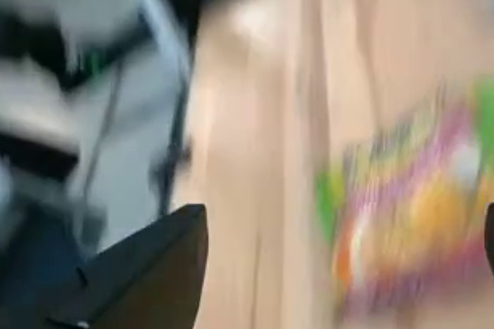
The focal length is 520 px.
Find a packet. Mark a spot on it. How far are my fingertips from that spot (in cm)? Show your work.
Where the fingertips would meet: pixel (345, 224), depth ≈ 10.9 cm
Packet: pixel (409, 204), depth ≈ 28.3 cm
Ahead = object depth - fingertip depth = 28.3 - 10.9 = 17.4 cm
Right of the fingertips ≈ 5.2 cm
Down from the fingertips ≈ 1.9 cm
Total distance = √(ahead² + right² + down²) = √(17.4² + 5.2² + 1.9²) = 18.3 cm
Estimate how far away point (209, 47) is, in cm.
62.5
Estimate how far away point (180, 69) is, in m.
0.623
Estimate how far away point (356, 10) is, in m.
0.486
